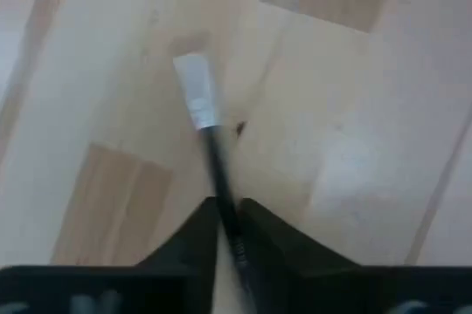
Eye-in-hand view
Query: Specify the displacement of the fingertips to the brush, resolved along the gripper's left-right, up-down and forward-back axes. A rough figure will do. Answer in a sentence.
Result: Along the gripper's own axes, the brush is offset from the fingertips by 0.01 m left, 0.05 m up and 0.01 m forward.
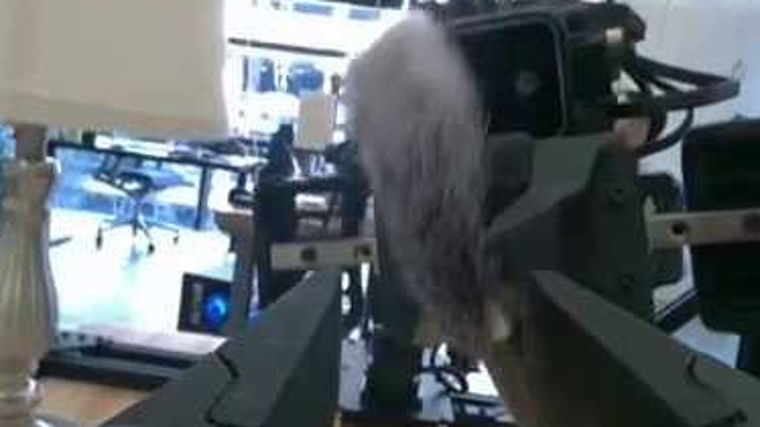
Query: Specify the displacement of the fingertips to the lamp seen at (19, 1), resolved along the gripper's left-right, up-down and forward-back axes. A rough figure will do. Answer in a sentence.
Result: Along the gripper's own axes, the lamp seen at (19, 1) is offset from the fingertips by 0.20 m left, 0.03 m up and 0.25 m forward.
